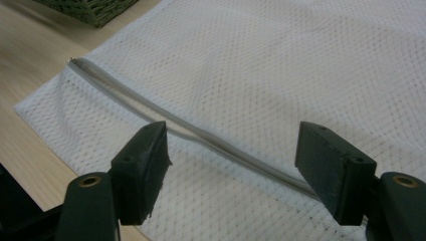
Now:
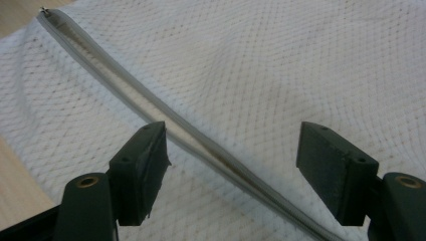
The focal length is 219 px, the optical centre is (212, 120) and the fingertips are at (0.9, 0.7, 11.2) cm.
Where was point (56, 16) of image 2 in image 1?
[80, 62]
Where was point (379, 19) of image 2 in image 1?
[321, 29]
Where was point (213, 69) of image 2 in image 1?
[200, 82]
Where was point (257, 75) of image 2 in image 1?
[233, 82]
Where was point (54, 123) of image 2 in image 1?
[89, 136]
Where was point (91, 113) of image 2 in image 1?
[115, 126]
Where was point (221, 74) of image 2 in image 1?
[206, 85]
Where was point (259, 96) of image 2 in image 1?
[237, 96]
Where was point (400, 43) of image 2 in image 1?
[338, 44]
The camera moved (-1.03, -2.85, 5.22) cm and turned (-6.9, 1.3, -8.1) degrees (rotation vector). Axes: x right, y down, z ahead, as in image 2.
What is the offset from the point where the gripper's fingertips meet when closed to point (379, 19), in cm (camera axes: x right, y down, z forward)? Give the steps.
Match in image 1: (321, 29)
Lens distortion: small
With the camera's turn undone = (321, 29) rotated by (6.9, -1.3, 8.1) degrees = (335, 15)
Disparity in x = 335 − 379 = -44 px
Pixels from centre = 335 − 212 = 123 px
Depth = (focal length × move right − pixels from centre × move ahead) ÷ disparity = (219 × (-1.03) − 123 × 5.22) ÷ (-44) = (-225.57 − 642.06) ÷ (-44) = -867.63 ÷ (-44) = 19.7 cm
Right of the camera = (x − centre x) × depth ÷ focal length = (379 − 212) × 19.7 ÷ 219 = 15.0 cm
Down from the camera = (y − centre y) × depth ÷ focal length = (19 − 120) × 19.7 ÷ 219 = -9.1 cm
From the fingertips = (right, down, depth) − fingertips = (15.0, -9.1, 19.7) − (0.9, 0.7, 11.2) = (14.1, -9.8, 8.5) cm
Between the fingers? no
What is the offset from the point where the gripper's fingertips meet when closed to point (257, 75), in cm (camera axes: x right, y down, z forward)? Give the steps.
Match in image 1: (233, 82)
Lens distortion: small
With the camera's turn undone = (233, 82) rotated by (6.9, -1.3, 8.1) degrees = (236, 57)
Disparity in x = 236 − 257 = -21 px
Pixels from centre = 236 − 212 = 24 px
Depth = (focal length × move right − pixels from centre × move ahead) ÷ disparity = (219 × (-1.03) − 24 × 5.22) ÷ (-21) = (-225.57 − 125.28) ÷ (-21) = -350.85 ÷ (-21) = 16.7 cm
Right of the camera = (x − centre x) × depth ÷ focal length = (257 − 212) × 16.7 ÷ 219 = 3.4 cm
Down from the camera = (y − centre y) × depth ÷ focal length = (75 − 120) × 16.7 ÷ 219 = -3.4 cm
From the fingertips = (right, down, depth) − fingertips = (3.4, -3.4, 16.7) − (0.9, 0.7, 11.2) = (2.5, -4.1, 5.5) cm
Between the fingers? no
